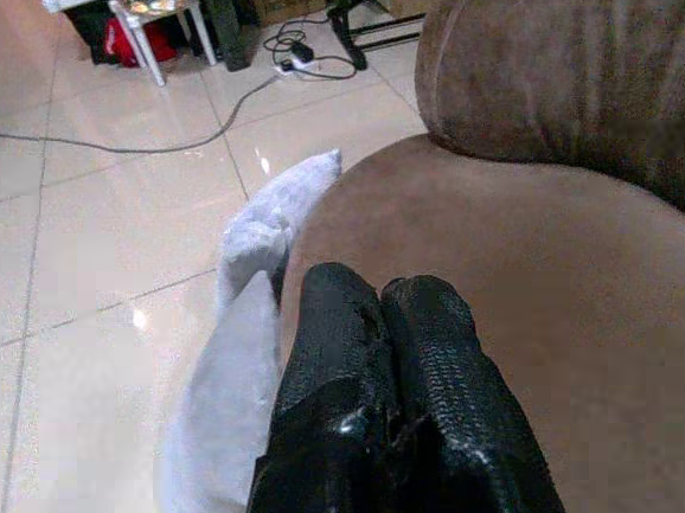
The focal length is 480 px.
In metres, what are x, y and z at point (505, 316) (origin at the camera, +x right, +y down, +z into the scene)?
(0.155, 0.057, 0.459)

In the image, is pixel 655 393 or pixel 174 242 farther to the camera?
pixel 174 242

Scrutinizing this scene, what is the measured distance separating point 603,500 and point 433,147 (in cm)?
48.0

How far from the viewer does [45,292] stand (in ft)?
3.783

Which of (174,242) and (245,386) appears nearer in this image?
(245,386)

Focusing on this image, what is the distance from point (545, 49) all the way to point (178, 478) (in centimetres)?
67.2

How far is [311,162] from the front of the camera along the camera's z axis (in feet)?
2.446

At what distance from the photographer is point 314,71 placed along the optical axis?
1.678 metres

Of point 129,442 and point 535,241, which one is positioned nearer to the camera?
point 535,241

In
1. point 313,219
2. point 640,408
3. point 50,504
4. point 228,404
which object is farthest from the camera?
point 50,504

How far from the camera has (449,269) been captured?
0.502 metres

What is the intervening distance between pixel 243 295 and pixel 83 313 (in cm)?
66.5

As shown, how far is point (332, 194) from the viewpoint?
65.9 centimetres

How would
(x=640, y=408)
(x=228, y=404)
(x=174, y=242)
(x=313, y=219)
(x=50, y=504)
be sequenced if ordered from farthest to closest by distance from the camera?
(x=174, y=242) → (x=50, y=504) → (x=313, y=219) → (x=228, y=404) → (x=640, y=408)

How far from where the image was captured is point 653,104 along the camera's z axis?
545 millimetres

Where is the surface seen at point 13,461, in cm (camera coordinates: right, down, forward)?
(-59.4, 37.0, 87.9)

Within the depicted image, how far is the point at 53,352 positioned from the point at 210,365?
25.19 inches

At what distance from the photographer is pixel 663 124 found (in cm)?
54.8

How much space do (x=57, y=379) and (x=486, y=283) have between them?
35.54 inches

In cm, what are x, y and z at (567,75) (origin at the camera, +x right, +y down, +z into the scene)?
(26.8, -21.6, 56.8)

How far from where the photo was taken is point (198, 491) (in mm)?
516

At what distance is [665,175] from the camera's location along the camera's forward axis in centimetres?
57.2

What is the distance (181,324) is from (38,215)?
669mm
